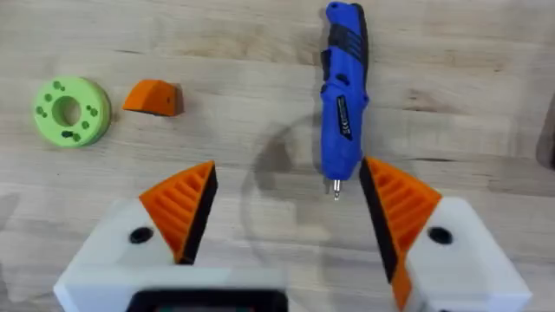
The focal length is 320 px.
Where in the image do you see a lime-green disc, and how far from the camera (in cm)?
[71,110], 41.1 cm

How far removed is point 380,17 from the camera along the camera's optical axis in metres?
0.391

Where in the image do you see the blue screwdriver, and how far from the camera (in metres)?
[343,95], 0.354 metres

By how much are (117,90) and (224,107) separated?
141 mm

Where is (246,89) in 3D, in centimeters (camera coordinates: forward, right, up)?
(40.1, -4.4, 7.8)

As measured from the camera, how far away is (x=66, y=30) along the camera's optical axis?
0.410 meters

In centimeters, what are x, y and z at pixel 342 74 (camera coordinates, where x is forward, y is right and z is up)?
(35.7, 6.8, 8.6)

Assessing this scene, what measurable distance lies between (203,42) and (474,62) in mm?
338

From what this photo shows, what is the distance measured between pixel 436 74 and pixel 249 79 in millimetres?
232

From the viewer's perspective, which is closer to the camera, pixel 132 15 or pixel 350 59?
pixel 350 59

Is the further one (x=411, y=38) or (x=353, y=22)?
(x=411, y=38)

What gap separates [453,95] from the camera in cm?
39.0

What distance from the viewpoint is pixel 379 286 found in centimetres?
40.2

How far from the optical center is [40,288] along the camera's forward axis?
425mm

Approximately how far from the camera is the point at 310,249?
1.328 ft

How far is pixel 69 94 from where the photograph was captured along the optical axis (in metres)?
0.392

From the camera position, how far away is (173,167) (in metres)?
0.409

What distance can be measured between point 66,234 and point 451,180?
503 mm
